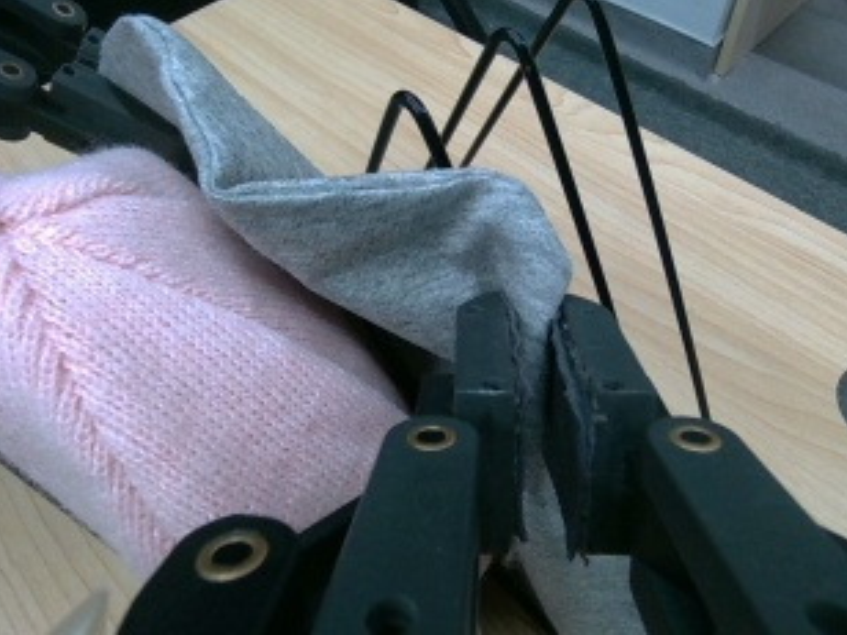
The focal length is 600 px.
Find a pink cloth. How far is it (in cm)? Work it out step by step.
Location: (171, 386)
Endpoints: (17, 466), (220, 223)
Apparent span = sqrt((220 - 17)^2 + (466 - 223)^2) = 317 px
True span: about 4.1 cm
Distance = focal length * true span / apparent span = 600 * 4.1 / 317 = 7.8 cm
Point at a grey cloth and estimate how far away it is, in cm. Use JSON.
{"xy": [400, 243], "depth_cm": 9.6}
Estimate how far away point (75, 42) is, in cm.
16.2
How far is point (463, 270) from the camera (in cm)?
9.8
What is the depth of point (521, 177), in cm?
36.0
